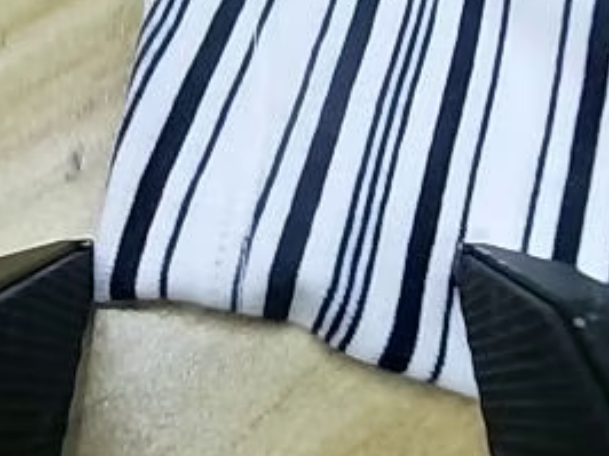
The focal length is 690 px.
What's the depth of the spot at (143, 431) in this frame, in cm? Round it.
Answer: approximately 9 centimeters
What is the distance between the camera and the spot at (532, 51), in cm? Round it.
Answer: approximately 12 centimeters
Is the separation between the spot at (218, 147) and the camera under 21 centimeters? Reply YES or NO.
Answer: YES
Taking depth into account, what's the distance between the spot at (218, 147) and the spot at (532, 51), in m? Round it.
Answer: approximately 0.06 meters
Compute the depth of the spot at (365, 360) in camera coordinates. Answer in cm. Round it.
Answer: approximately 10 centimeters
